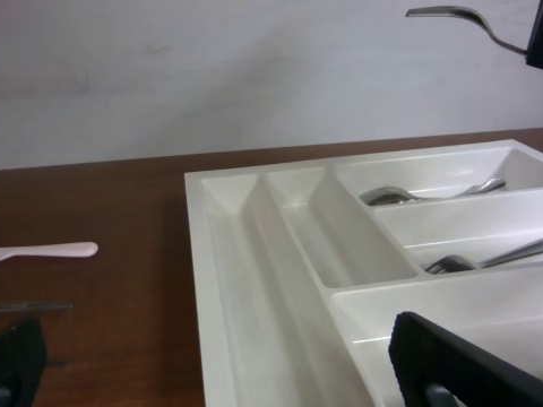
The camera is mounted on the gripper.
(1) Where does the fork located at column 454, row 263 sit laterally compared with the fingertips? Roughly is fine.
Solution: For the fork located at column 454, row 263: 22 centimeters right.
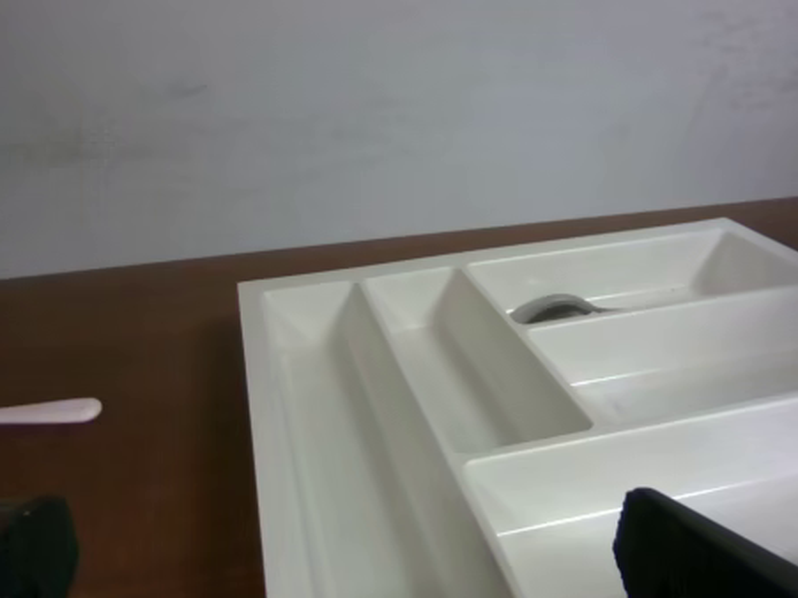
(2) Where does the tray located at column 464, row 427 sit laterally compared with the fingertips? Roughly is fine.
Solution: For the tray located at column 464, row 427: 7 centimeters right.
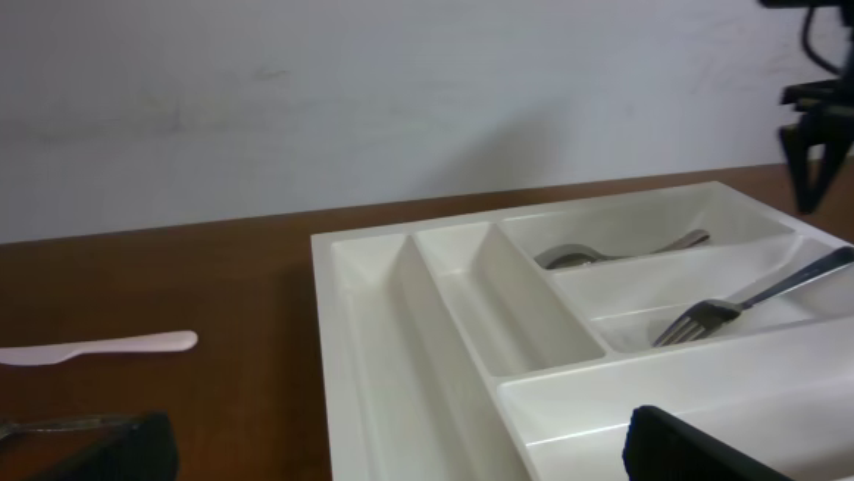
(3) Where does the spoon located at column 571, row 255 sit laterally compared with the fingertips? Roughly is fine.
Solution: For the spoon located at column 571, row 255: 16 centimeters right.
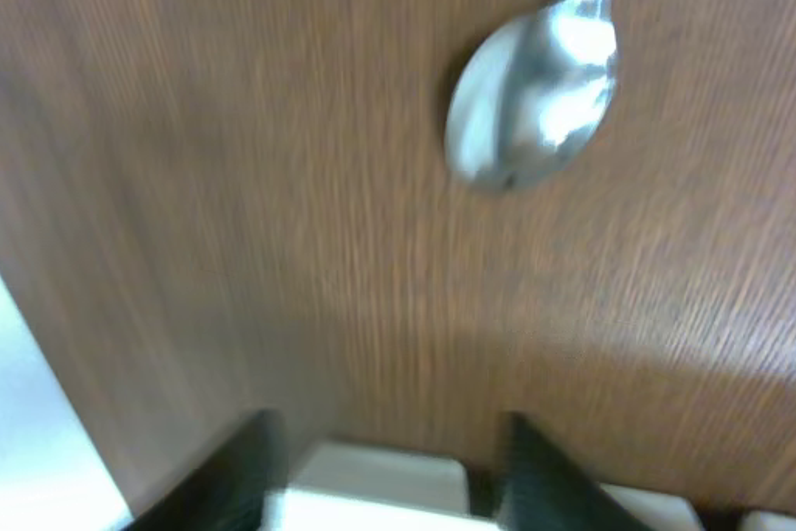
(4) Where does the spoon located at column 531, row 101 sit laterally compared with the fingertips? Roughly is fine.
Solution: For the spoon located at column 531, row 101: 5 centimeters right.
